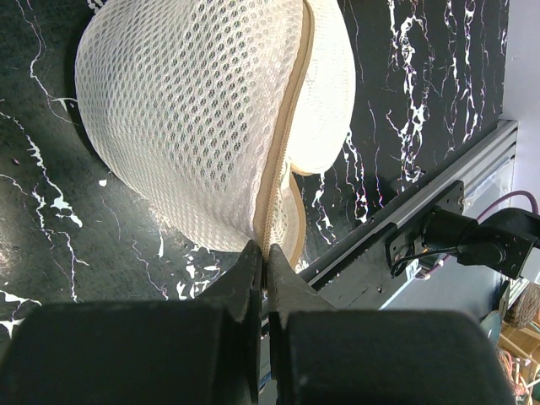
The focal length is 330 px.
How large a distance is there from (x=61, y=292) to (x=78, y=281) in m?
0.01

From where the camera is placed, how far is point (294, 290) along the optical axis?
0.290 feet

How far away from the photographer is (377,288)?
48.9 cm

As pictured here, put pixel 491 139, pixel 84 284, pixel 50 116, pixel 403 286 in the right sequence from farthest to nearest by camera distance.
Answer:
1. pixel 491 139
2. pixel 403 286
3. pixel 84 284
4. pixel 50 116

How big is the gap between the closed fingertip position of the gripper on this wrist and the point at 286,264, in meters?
0.04

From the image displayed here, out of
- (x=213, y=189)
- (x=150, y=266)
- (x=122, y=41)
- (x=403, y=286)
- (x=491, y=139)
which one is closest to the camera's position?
(x=213, y=189)

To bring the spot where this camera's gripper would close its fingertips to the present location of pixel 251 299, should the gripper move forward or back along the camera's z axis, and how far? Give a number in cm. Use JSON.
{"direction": "back", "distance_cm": 6.7}

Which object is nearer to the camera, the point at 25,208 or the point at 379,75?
the point at 25,208

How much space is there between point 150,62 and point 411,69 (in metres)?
0.36

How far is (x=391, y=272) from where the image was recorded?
497 millimetres

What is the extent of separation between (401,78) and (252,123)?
34.0cm

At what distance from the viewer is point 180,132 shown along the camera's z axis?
149 mm

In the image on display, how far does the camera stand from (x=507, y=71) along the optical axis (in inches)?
22.36

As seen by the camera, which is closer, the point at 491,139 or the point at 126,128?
the point at 126,128

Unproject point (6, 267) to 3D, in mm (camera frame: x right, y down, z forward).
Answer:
(-179, 42, 220)

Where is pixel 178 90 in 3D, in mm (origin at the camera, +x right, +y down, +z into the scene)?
(-42, -53, 150)

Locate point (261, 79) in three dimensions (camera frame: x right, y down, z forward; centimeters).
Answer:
(-0.4, -5.1, 13.2)

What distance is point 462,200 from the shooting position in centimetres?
55.4

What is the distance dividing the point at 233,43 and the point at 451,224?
0.45m

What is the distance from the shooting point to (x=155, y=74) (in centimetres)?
15.5

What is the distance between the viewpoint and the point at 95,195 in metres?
0.24

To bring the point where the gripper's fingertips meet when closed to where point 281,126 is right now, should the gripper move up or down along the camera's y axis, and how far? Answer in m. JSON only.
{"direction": "up", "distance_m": 0.050}

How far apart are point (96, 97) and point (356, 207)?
31.7cm

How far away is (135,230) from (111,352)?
25.1 cm

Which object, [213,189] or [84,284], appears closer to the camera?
[213,189]

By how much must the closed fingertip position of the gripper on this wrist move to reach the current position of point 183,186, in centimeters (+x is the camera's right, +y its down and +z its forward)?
(-4.1, -2.8, 1.0)

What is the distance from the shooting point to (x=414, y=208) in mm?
493
